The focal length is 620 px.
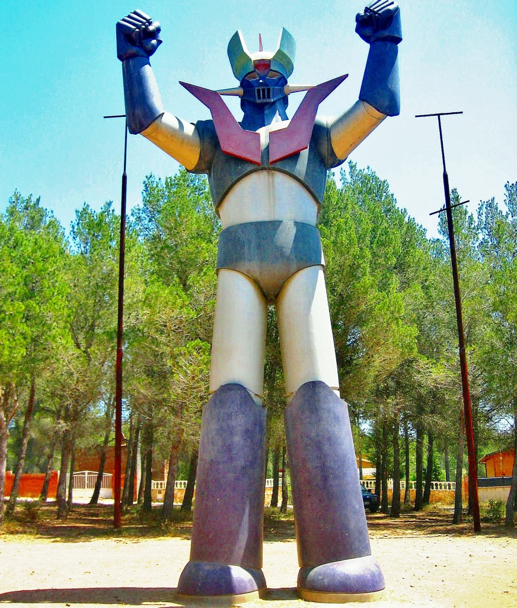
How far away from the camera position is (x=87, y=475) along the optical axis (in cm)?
3322

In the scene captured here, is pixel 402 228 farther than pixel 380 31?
Yes

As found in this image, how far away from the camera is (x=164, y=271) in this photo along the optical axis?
52.4ft

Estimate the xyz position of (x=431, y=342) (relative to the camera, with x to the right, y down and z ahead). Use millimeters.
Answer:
(5041, 1111, 17938)

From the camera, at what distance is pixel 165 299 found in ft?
45.0

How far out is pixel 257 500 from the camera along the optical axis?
4.98 m

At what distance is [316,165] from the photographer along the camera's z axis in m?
5.73

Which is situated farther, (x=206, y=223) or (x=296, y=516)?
(x=206, y=223)

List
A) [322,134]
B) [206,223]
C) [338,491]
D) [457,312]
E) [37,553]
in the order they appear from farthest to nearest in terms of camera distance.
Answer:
1. [206,223]
2. [457,312]
3. [37,553]
4. [322,134]
5. [338,491]

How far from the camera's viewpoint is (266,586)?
16.6 ft

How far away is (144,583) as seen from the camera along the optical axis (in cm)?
609

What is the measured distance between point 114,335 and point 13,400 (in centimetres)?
269

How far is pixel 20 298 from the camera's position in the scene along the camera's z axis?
12875mm

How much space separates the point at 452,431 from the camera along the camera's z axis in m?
17.6

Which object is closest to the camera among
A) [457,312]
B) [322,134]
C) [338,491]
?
[338,491]

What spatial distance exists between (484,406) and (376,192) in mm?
7516

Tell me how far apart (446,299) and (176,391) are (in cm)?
835

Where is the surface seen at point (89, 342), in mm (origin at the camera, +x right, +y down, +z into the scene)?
(-4356, 999, 15883)

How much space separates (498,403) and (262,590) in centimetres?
1180

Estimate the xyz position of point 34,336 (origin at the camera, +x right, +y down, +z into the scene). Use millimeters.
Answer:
(-4781, 701, 13148)

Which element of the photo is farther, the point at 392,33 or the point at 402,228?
the point at 402,228

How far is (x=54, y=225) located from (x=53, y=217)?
68 centimetres

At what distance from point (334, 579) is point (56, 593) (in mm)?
2526
